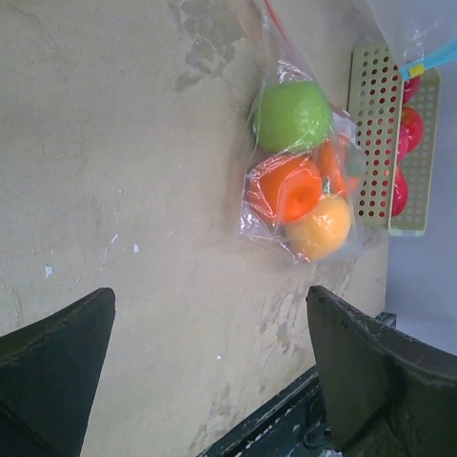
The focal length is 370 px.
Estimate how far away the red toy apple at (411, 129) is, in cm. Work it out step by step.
True size ≈ 6.8 cm
Edges: (411, 108), (411, 149)
Size in the image = 149 - 108 = 41 px
Depth = focal length · true size / size in the image = 370 · 6.8 / 41 = 61.4 cm
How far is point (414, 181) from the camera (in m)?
0.683
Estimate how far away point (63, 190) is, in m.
0.254
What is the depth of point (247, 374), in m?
0.438
